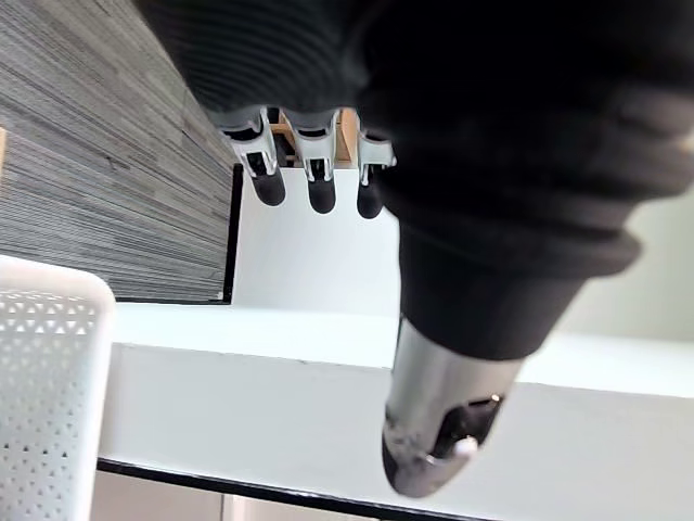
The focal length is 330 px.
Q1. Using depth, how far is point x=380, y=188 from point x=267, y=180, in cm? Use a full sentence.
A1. As the crow flies, point x=380, y=188 to point x=267, y=180 is 11.9 cm.

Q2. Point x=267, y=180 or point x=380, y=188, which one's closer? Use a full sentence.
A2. Between point x=380, y=188 and point x=267, y=180, the lens is nearest to point x=380, y=188.

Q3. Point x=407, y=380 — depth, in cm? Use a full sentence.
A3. The z-distance from the camera to point x=407, y=380 is 7.6 cm.

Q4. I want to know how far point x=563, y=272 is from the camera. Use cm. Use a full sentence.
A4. The range from the camera to point x=563, y=272 is 5.2 cm.

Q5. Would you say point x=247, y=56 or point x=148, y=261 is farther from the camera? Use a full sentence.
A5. Of point x=247, y=56 and point x=148, y=261, the one with the larger depth is point x=148, y=261.

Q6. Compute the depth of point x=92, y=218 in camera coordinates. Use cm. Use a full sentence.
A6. The camera is separated from point x=92, y=218 by 85.6 cm.

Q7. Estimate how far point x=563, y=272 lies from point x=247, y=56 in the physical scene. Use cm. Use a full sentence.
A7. The vector from point x=247, y=56 to point x=563, y=272 has a length of 6.8 cm.

